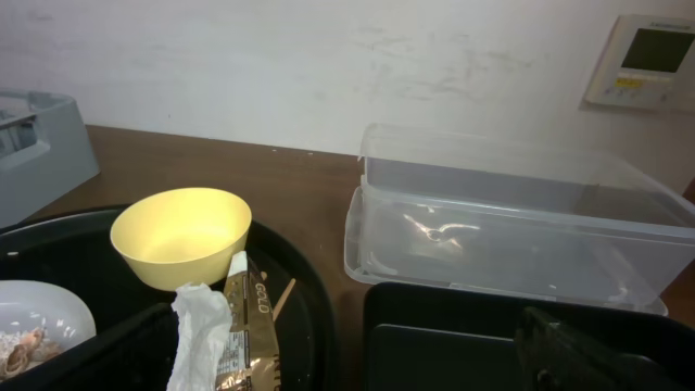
Question: Estimate the offset from the camera to the gold-brown wrapper in cm, expressed along x forward, y left, z up.
Answer: (22.1, 5.9, -10.6)

